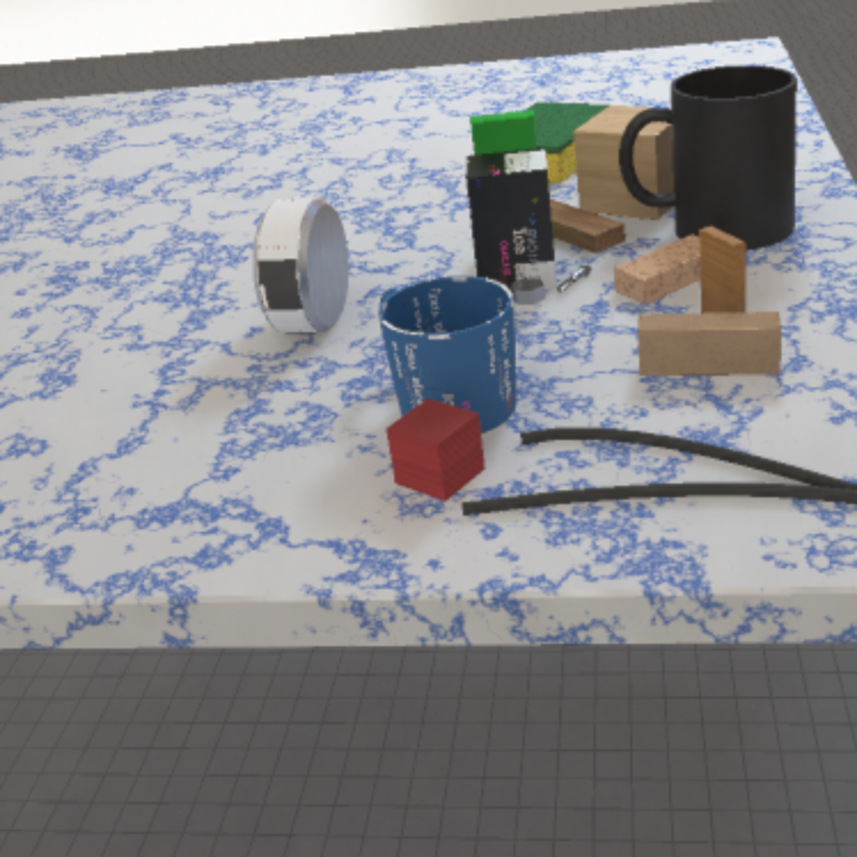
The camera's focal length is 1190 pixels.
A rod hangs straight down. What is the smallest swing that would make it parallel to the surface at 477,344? roughly 2°
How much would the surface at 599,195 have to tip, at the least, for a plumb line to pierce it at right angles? roughly 90°
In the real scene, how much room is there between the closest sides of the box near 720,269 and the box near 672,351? roughly 2.3 cm
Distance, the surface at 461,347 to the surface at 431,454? roughly 6.2 cm
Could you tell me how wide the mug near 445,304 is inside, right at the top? roughly 6.8 cm
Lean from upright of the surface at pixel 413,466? roughly 0°
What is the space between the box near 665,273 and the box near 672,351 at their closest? roughly 7.1 cm
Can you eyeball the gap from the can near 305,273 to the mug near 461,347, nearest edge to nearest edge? roughly 5.4 cm
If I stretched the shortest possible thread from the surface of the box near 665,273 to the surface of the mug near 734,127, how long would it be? roughly 1.7 cm
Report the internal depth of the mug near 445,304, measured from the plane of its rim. roughly 6.2 cm
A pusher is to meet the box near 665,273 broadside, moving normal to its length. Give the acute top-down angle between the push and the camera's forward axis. roughly 34°
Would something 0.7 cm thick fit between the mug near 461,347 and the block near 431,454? yes
